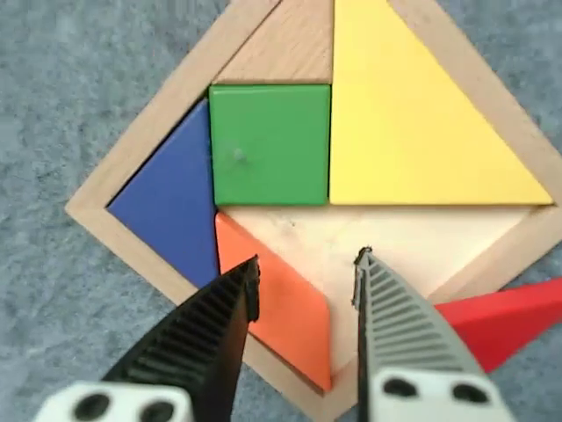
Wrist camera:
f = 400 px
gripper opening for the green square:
35 mm
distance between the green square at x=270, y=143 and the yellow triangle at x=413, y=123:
42 mm
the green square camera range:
117 mm
